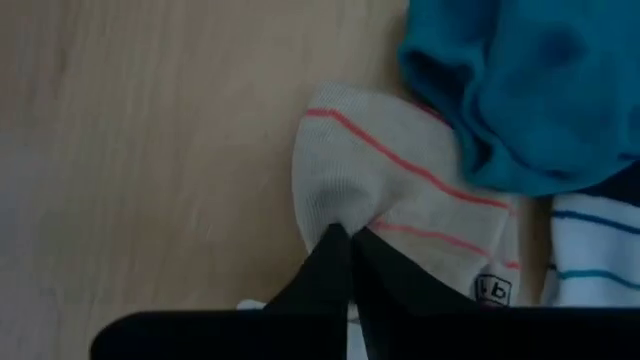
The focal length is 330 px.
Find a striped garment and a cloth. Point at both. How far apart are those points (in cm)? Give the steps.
Striped garment: at (594, 264), depth ≈ 11.9 cm
Cloth: at (378, 180), depth ≈ 10.7 cm
Difference in the image plane ≈ 8.8 cm
Depth difference = 11.9 − 10.7 = 1.2 cm
Total distance = √(difference in the image plane² + depth difference²) = √(8.8² + 1.2²) = 8.9 cm
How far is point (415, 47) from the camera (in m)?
0.103
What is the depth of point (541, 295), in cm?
13.1
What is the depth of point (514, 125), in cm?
10.0
